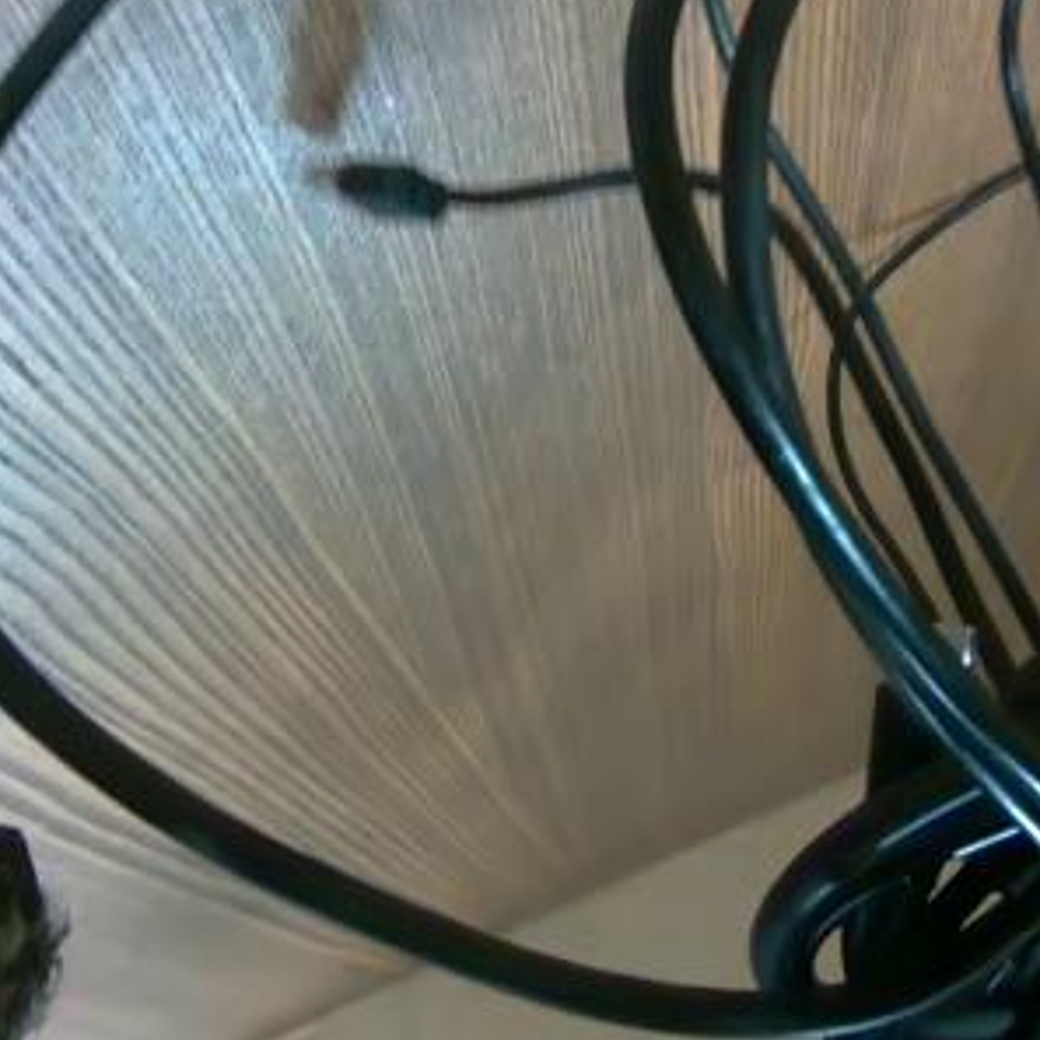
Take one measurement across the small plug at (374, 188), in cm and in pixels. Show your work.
Real span ≈ 2.4 cm
Opposite edges: (333, 184), (448, 196)
Span in pixels = √((448 − 333)² + (196 − 184)²) = 116 px
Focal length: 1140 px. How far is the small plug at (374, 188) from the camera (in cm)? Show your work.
Depth = focal length × real span / span in pixels = 1140 × 2.4 / 116 = 23.6 cm
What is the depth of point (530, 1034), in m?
0.752
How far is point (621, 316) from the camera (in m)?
0.295
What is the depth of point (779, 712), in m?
0.616
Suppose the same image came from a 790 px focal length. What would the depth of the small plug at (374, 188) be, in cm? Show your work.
Depth = focal length × real span / span in pixels = 790 × 2.4 / 116 = 16.3 cm
